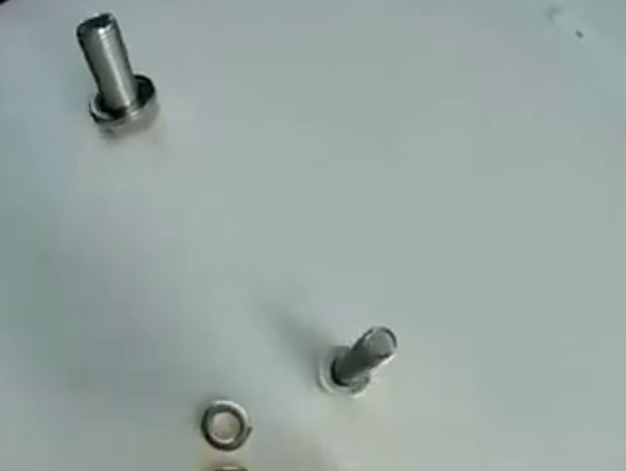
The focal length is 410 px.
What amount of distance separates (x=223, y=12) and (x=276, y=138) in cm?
13.5

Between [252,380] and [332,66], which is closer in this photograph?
[252,380]

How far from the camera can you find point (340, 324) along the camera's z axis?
167 millimetres

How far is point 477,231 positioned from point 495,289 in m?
0.031

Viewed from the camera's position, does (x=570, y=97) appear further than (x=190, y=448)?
Yes

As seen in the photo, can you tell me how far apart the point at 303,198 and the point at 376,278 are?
5.1cm

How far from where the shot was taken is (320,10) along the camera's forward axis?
0.276 meters

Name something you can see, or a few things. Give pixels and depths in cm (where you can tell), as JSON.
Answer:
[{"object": "larger metal cylinder", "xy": [109, 70], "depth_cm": 16.9}, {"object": "stud", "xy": [361, 357]}]

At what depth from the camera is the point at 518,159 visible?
0.746 ft

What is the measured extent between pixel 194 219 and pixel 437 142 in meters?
0.138

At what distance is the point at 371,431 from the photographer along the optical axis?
0.486 ft

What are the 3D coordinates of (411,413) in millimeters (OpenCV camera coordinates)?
(42, 71, 153)

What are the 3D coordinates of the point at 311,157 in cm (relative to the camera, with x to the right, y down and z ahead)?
(-0.1, -3.9, 20.6)

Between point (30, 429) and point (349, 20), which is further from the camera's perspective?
point (349, 20)

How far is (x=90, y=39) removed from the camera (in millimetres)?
150

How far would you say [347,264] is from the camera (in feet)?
0.592

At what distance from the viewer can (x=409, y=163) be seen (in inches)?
8.35

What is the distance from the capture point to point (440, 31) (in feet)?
0.927
